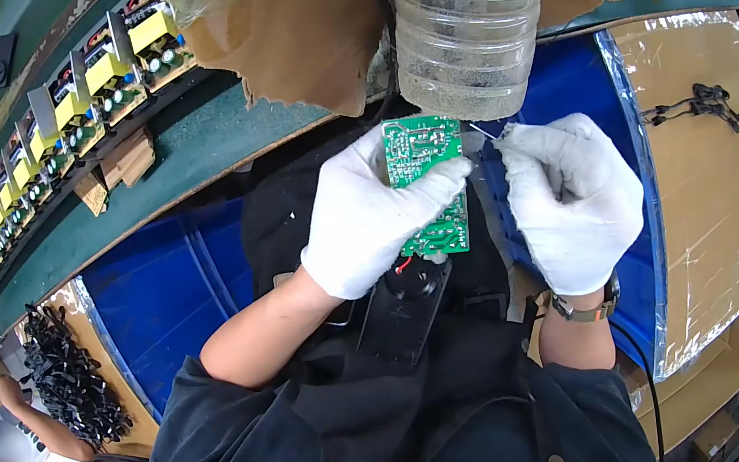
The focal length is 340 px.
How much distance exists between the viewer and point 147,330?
18.07 inches

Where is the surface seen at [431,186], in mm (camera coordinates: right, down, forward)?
(33, -24, 179)

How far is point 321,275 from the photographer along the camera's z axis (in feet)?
0.69

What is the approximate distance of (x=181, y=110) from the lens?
10.46 inches

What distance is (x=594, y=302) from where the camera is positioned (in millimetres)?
213

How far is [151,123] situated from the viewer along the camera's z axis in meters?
0.27

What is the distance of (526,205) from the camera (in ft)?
0.53

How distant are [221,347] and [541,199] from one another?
0.977 feet

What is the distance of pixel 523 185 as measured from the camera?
16.1cm

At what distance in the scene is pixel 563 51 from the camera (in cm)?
33.2

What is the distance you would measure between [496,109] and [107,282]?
0.57 metres

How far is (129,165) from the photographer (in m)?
0.26

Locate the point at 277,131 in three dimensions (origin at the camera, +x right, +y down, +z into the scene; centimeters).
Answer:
(-7.6, -8.3, 26.7)

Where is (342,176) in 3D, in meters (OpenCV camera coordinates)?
(-0.016, -0.033, 0.203)

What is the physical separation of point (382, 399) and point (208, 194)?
0.77m
